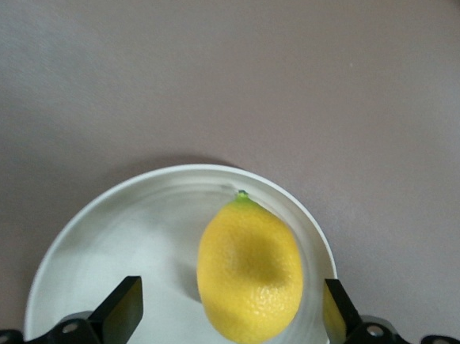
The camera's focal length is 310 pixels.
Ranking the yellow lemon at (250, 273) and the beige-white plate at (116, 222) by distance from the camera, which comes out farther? The beige-white plate.
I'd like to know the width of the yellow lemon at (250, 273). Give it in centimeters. 7.0 cm.
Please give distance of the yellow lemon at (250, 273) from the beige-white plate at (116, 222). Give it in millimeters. 93 mm.
